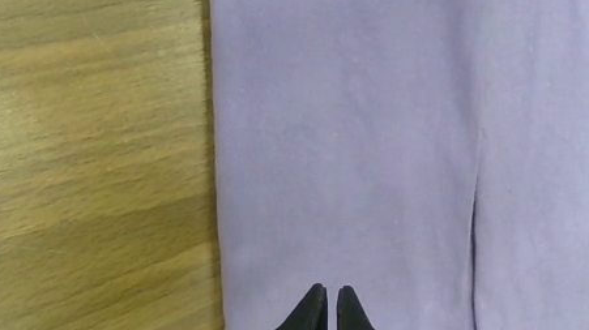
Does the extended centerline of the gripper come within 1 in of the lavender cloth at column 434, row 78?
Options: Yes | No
No
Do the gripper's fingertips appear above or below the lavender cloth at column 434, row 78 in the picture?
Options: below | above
below
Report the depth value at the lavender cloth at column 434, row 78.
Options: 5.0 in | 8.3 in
8.3 in
